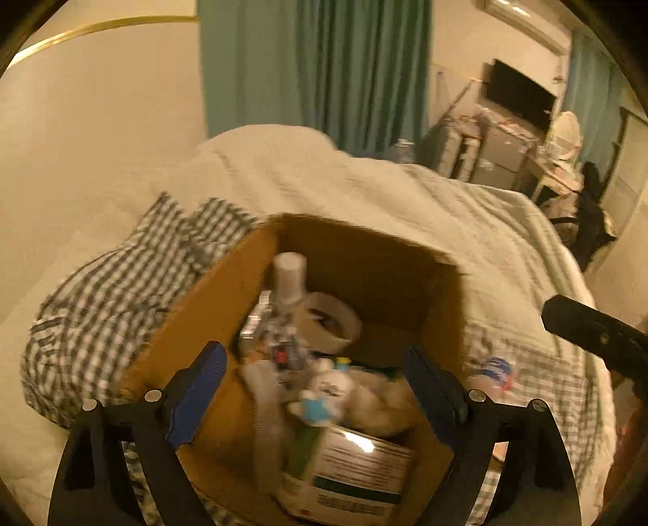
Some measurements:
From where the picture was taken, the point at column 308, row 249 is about 0.292m away.
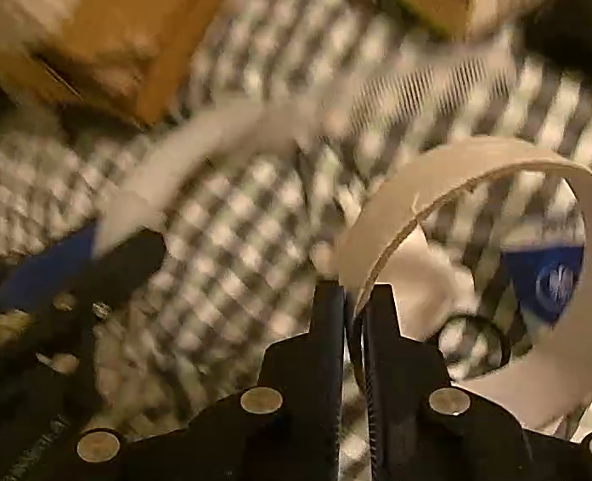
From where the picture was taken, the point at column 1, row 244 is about 0.277m away.
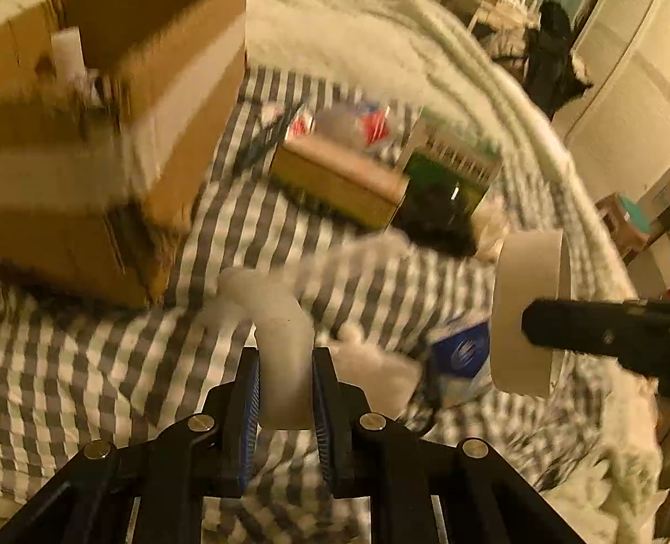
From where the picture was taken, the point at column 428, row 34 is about 0.566m away.
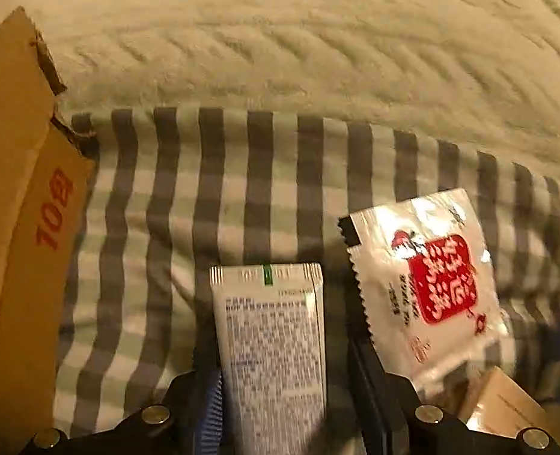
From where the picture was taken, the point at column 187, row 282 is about 0.121m away.
